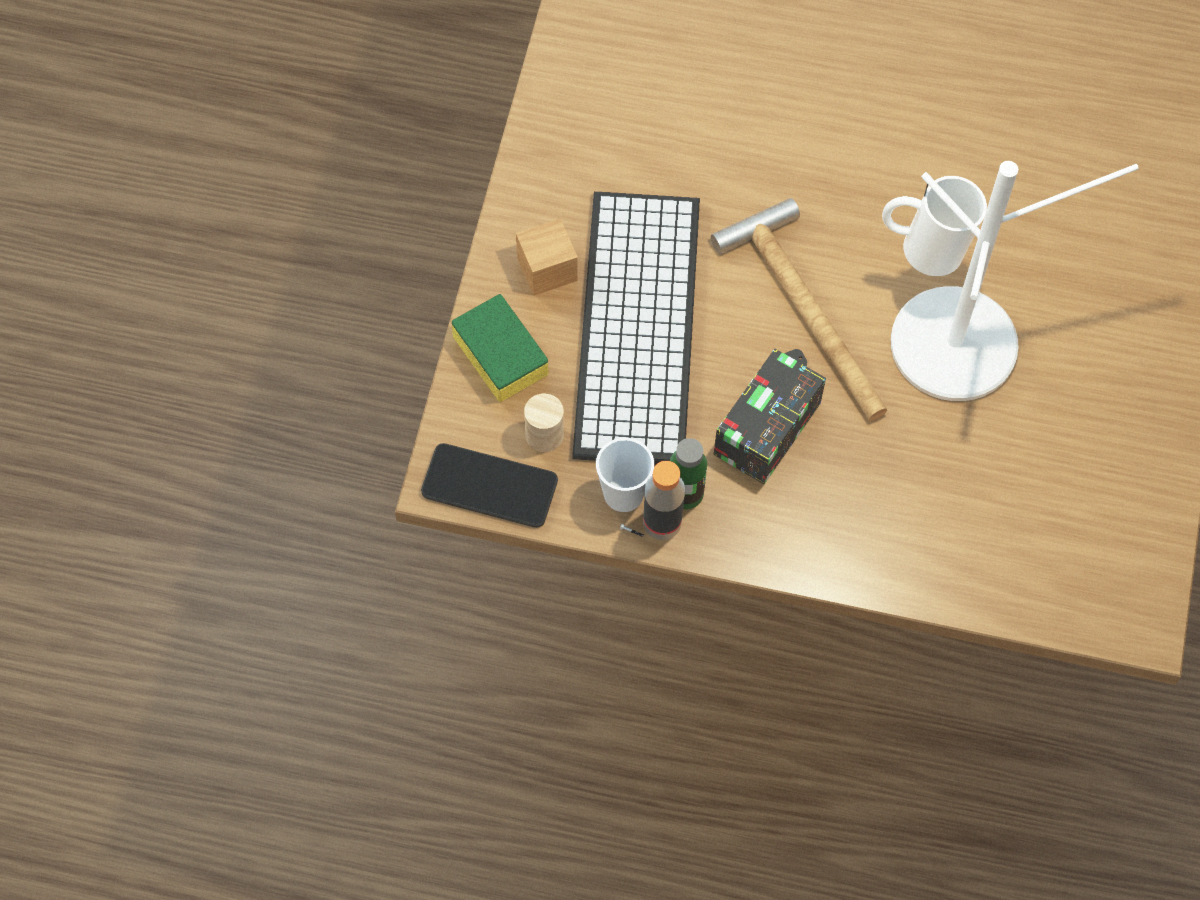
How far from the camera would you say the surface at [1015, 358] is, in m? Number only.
2.73
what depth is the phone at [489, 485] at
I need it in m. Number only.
2.66
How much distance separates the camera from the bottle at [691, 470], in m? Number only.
2.58
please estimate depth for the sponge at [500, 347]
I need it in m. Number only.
2.70
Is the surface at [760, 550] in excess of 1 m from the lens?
yes
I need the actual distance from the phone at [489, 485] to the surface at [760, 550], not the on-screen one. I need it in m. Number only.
0.32
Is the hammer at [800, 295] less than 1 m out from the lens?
no
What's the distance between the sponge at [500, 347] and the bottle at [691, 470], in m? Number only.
0.29
